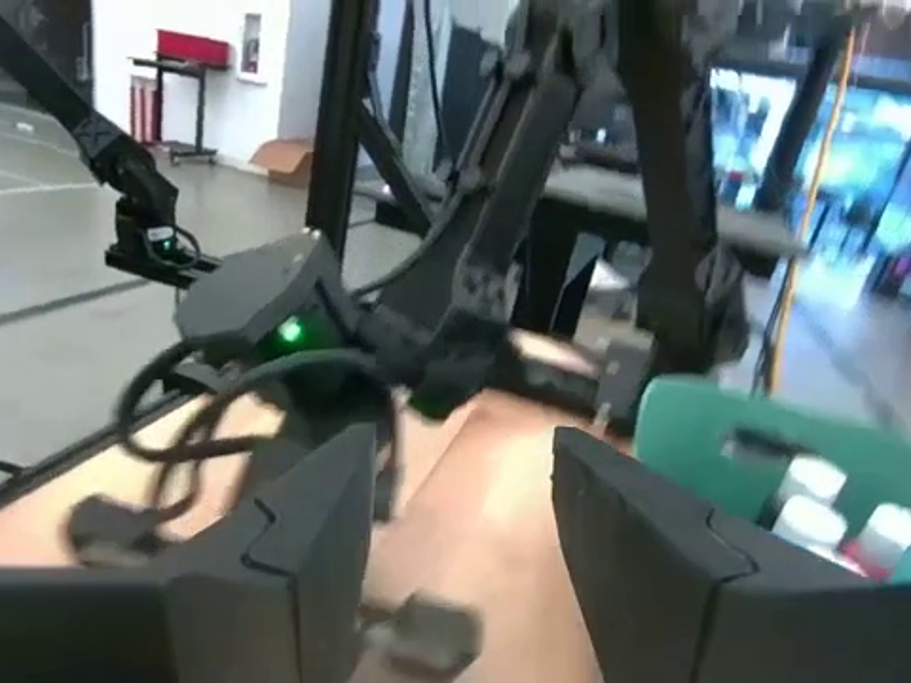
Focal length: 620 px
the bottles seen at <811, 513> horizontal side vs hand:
Right.
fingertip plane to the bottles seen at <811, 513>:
157 mm.
